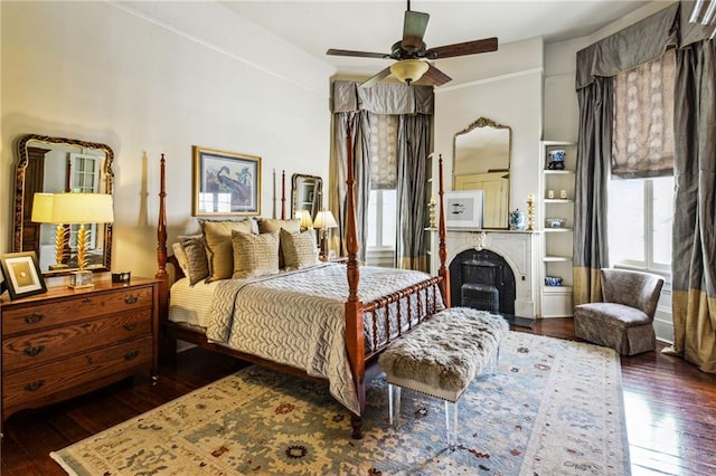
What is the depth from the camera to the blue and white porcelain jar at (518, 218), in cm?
471.1
